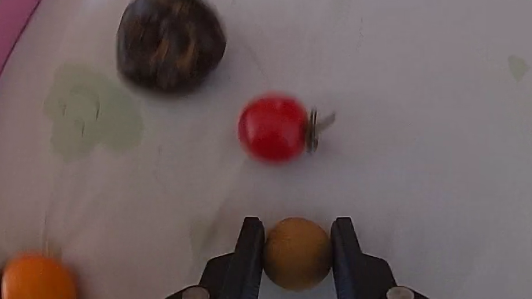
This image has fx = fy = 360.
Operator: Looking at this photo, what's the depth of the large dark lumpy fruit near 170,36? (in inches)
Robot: Approximately 4.9 in.
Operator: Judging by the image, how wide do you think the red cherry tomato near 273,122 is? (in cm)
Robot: Roughly 2.4 cm.
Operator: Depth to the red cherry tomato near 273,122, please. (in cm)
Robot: The depth is 12.0 cm.
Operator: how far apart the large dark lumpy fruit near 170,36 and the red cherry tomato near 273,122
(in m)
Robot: Straight line: 0.052 m.
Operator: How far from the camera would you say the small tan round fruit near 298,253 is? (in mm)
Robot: Looks like 102 mm.
